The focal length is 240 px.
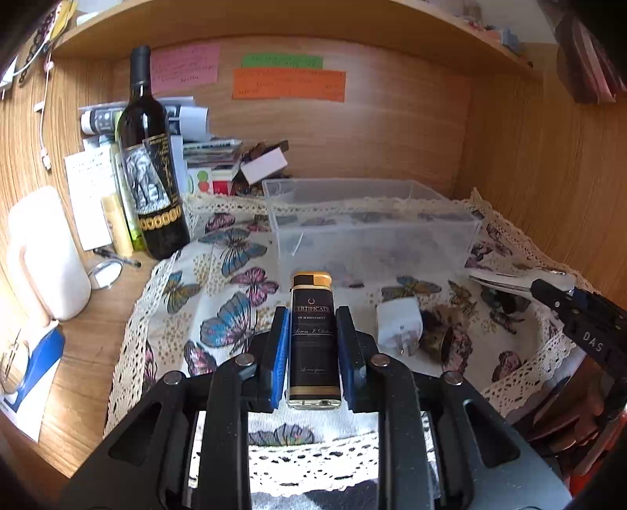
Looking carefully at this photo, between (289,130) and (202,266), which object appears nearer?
(202,266)

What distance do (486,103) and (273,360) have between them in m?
0.607

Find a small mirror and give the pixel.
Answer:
(104,275)

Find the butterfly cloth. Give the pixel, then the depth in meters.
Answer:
[220,298], 0.222 meters

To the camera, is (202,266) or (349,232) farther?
(202,266)

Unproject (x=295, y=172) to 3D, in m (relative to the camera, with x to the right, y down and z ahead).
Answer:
(-0.036, -0.159, 0.450)

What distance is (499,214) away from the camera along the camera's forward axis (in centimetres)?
37.6

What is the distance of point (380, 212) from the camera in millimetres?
423

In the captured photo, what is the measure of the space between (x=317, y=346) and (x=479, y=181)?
0.544 m

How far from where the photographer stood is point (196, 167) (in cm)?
29.7

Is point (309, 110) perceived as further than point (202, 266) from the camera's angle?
Yes

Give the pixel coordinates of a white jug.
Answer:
(43,255)

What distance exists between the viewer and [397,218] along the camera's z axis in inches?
16.23

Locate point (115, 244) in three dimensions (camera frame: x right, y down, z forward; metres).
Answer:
(-0.304, -0.013, 0.272)

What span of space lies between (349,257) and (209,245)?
0.181 m

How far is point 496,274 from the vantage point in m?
0.241

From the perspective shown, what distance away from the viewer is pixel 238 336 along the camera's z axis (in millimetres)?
189

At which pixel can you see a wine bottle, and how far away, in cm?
(151, 169), 22.0 cm

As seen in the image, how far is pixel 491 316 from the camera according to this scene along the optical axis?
0.212 metres

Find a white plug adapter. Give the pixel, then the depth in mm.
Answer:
[400, 326], 175 mm

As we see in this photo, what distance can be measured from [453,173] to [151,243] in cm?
64.6

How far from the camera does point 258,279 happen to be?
25.2 cm

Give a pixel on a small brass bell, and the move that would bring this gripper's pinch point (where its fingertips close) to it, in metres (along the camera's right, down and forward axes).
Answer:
(441,339), offset (0.102, 0.034, 0.033)
